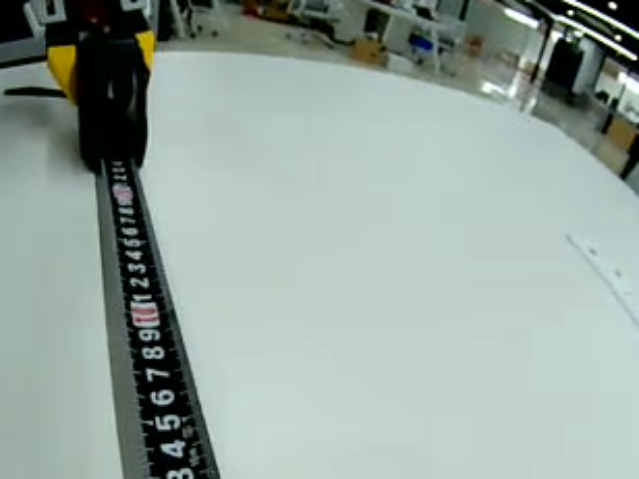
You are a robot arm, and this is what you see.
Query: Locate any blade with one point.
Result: [148, 357]
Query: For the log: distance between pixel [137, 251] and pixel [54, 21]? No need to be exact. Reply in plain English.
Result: The segment joining pixel [137, 251] and pixel [54, 21] has a length of 23 centimetres.
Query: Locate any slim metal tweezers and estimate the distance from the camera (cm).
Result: I can't find the slim metal tweezers in this picture.
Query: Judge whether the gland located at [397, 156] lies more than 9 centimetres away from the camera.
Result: This photo doesn't show any gland.
